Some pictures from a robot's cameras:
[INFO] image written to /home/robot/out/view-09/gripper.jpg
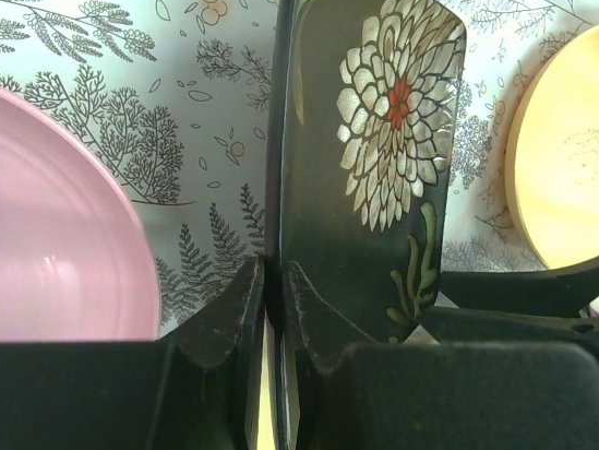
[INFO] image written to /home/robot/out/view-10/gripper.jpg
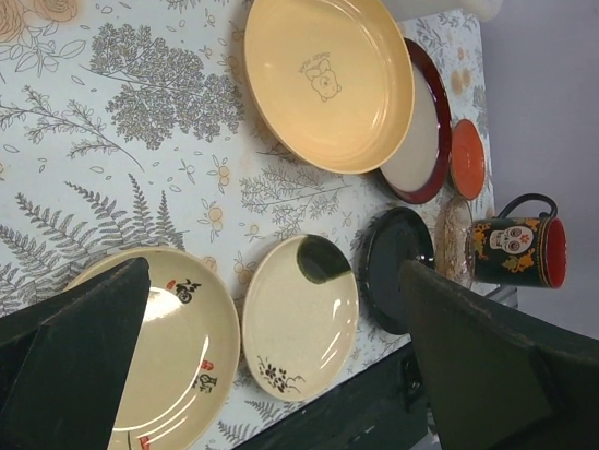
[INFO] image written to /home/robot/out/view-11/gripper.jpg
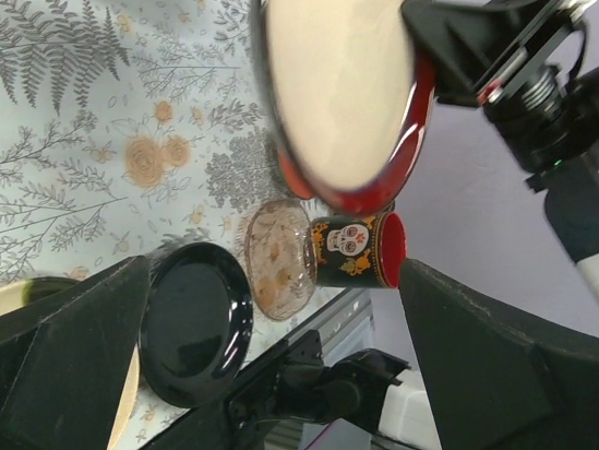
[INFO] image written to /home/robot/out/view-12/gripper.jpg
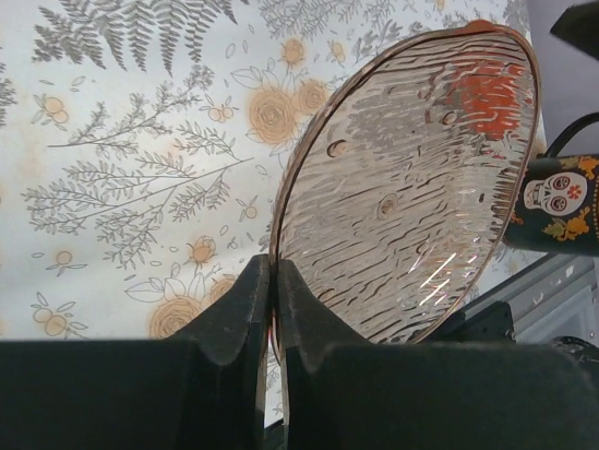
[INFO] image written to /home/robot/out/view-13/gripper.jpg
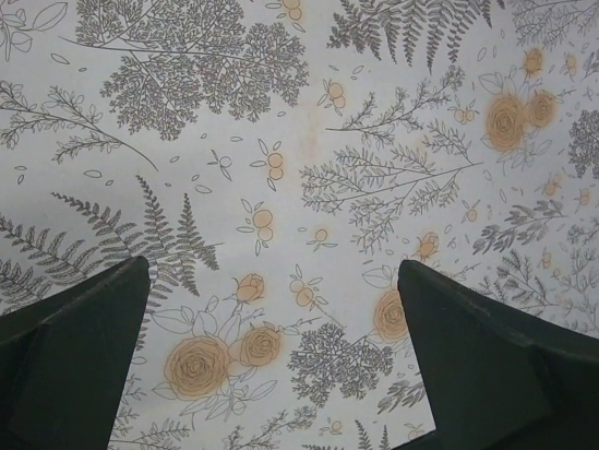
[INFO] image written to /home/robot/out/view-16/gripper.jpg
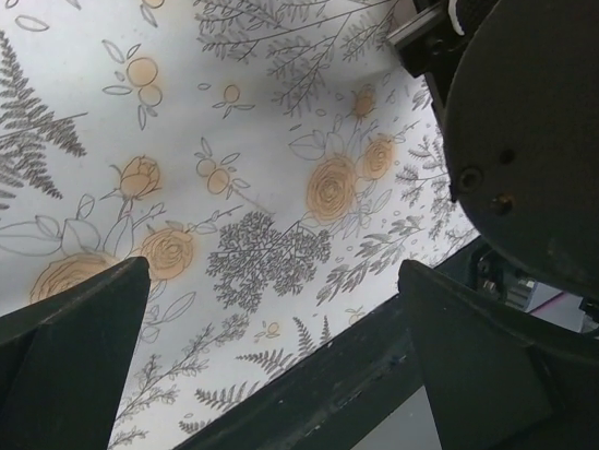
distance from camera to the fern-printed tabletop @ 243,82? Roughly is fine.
About 20 centimetres.
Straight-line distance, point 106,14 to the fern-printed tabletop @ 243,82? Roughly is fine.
About 7 centimetres.
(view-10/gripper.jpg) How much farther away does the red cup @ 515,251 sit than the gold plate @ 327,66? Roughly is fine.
About 20 centimetres.
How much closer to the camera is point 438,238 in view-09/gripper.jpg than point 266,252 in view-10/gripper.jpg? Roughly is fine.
10 centimetres.
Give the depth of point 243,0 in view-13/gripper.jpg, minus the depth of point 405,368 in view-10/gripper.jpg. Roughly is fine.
-30 centimetres.
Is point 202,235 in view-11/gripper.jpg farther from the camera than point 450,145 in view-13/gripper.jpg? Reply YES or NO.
YES.
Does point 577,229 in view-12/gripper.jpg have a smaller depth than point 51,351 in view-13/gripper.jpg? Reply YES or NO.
NO.
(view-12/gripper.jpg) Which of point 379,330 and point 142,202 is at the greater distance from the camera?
Point 142,202.
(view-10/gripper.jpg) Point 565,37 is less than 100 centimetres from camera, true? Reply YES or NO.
YES.
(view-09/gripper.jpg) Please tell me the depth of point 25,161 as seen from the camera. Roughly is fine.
About 16 centimetres.
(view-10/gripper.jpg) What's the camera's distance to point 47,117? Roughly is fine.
About 26 centimetres.
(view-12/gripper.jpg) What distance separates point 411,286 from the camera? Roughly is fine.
About 22 centimetres.
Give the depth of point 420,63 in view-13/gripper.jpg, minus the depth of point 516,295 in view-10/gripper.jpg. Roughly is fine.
-52 centimetres.
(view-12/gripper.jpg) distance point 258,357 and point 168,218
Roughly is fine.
About 23 centimetres.
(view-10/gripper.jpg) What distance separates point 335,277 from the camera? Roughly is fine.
About 44 centimetres.
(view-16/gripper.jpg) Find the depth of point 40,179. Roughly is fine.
About 16 centimetres.
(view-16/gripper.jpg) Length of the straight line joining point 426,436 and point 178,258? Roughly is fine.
About 37 centimetres.
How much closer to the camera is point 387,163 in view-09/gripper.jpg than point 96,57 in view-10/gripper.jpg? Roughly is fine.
4 centimetres.
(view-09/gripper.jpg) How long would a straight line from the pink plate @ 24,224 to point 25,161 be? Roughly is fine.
About 3 centimetres.
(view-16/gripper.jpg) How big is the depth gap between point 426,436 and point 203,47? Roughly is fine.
About 27 centimetres.
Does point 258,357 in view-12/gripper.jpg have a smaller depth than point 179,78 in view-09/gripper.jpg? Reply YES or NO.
YES.
